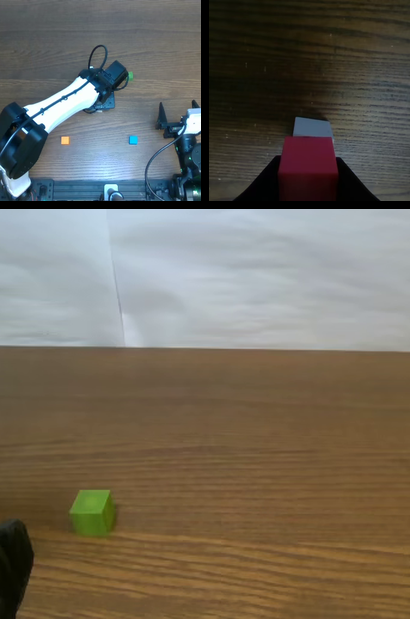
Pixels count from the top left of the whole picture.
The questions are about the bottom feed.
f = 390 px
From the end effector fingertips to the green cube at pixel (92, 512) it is 0.232 m.
